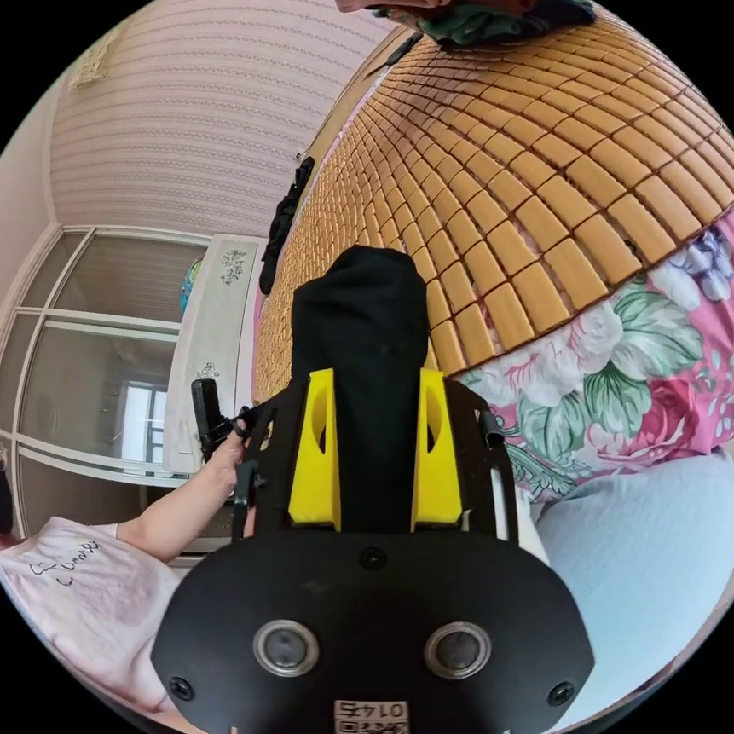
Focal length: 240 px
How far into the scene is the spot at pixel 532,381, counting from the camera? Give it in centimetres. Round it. Roughly 10 centimetres
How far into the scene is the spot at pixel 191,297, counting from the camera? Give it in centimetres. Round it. Roughly 130 centimetres
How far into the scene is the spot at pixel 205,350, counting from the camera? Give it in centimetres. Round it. Roughly 122 centimetres
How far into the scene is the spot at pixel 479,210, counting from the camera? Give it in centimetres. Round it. Roughly 13 centimetres
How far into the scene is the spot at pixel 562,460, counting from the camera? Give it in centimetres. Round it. Roughly 9 centimetres
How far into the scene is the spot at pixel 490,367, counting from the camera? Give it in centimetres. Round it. Roughly 13 centimetres
